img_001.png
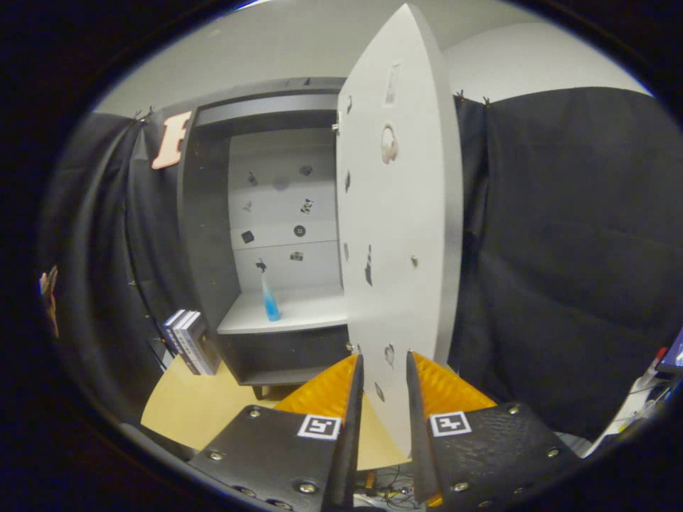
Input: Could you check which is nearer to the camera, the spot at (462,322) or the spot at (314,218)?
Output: The spot at (314,218).
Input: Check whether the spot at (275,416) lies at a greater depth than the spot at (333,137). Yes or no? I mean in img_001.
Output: No
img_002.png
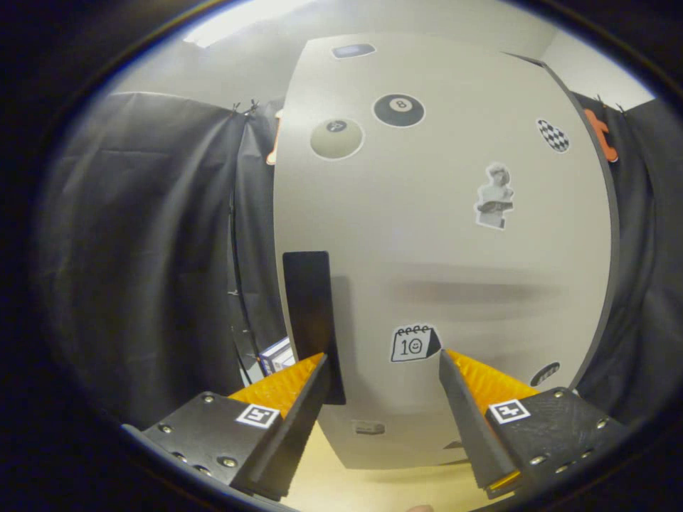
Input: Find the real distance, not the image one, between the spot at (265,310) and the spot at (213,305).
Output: About 22.7 centimetres.
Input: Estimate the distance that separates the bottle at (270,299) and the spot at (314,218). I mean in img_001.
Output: About 32.5 centimetres.
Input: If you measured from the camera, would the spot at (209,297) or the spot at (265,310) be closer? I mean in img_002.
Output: Pretty sure it's the spot at (209,297).
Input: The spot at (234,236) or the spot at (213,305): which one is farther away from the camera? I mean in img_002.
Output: I think the spot at (234,236).
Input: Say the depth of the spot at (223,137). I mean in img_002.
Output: About 71.8 centimetres from the camera.
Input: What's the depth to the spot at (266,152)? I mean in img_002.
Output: 81.6 centimetres from the camera.
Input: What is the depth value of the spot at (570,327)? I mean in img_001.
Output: About 46.4 centimetres.
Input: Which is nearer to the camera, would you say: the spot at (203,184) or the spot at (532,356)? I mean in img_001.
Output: The spot at (203,184) is closer.
